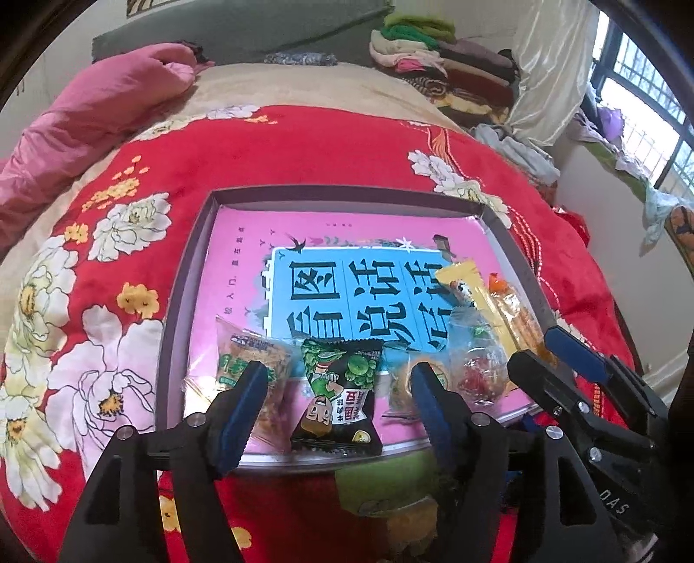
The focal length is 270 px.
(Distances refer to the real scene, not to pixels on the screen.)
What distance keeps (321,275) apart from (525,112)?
5.717 ft

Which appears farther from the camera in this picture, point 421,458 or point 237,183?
point 237,183

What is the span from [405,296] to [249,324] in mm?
122

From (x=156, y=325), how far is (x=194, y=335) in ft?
0.107

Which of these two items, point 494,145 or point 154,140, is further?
point 494,145

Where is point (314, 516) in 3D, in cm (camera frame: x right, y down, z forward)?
(-1.6, 12.6, 11.4)

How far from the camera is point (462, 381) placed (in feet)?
0.483

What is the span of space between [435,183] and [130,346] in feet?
1.277

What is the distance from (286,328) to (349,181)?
0.680ft

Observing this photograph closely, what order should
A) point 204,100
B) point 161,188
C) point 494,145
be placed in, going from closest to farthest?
point 161,188 < point 204,100 < point 494,145

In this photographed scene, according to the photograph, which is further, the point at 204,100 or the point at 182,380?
the point at 204,100

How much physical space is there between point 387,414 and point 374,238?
15.8 cm

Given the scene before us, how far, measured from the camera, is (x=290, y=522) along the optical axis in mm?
110

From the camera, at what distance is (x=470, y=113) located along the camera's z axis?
3.873 ft

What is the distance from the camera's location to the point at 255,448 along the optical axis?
13.3cm

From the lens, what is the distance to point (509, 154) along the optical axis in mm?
1037

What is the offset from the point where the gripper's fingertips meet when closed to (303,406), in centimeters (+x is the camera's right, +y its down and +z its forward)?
(-2.2, 3.0, 1.8)

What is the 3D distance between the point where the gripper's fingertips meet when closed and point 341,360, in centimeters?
1.7

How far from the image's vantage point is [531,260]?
0.253m

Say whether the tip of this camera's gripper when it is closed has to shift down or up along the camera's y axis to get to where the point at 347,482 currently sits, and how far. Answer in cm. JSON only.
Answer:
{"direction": "down", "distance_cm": 5.7}

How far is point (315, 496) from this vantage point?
4.77 inches

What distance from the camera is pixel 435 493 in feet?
0.393

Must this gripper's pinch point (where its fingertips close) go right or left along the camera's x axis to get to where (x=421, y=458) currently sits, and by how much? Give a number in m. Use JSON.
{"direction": "right", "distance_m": 0.041}

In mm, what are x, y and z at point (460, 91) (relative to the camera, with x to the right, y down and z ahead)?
(707, -1225, 1128)

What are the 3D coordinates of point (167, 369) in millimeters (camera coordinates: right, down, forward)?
(-106, 44, 133)

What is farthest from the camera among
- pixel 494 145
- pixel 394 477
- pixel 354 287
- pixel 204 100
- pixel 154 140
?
pixel 494 145

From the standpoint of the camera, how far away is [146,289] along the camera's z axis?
168 mm
